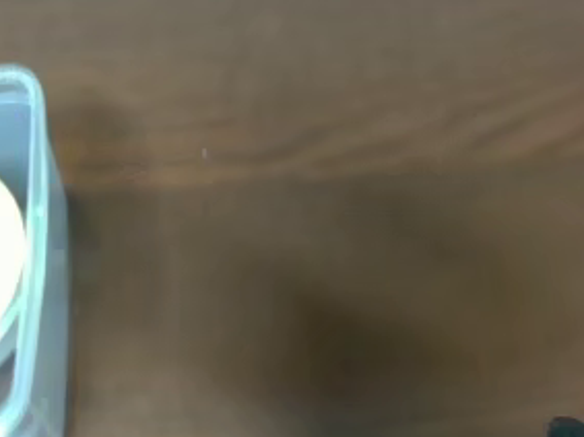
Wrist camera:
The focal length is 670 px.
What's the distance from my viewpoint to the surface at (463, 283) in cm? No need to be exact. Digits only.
37

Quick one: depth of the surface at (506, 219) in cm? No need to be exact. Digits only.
40

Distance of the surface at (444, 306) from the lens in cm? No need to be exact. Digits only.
37

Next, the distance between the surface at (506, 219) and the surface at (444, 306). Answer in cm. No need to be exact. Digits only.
7

